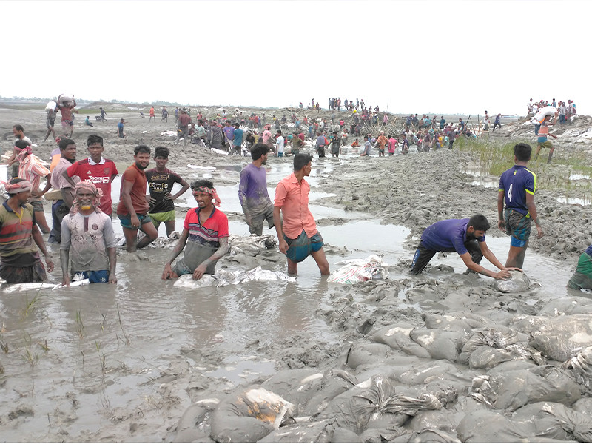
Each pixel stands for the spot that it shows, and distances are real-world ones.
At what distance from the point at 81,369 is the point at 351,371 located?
6.24ft

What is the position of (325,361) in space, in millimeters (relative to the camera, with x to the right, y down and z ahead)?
(223, 1055, 3816)

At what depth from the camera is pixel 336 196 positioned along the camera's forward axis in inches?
486

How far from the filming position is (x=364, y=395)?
2.71 m

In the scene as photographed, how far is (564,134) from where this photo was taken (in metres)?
33.4

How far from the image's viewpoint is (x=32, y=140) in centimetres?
2135

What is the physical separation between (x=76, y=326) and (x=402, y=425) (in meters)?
3.04

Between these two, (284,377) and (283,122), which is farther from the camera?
(283,122)

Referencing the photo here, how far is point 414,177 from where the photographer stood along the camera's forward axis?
15.1 metres

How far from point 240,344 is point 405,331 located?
1.38m

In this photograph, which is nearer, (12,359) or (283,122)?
(12,359)

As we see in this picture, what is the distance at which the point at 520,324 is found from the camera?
3.71m

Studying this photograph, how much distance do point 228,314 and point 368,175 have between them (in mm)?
12869

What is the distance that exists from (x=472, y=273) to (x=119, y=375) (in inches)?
164

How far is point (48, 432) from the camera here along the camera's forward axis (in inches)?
113

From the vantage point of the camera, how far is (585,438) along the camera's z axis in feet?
7.65

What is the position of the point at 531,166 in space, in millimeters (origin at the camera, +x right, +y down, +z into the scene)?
(7911, -1876, 16629)

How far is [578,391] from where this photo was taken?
2742 millimetres

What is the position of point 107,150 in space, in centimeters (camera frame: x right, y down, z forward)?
(-701, -267, 1916)

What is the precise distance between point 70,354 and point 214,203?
2316 millimetres

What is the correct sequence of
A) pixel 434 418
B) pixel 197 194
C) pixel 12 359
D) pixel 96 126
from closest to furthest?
pixel 434 418 < pixel 12 359 < pixel 197 194 < pixel 96 126

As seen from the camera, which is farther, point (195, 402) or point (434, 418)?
point (195, 402)

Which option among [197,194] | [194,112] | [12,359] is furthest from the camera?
[194,112]
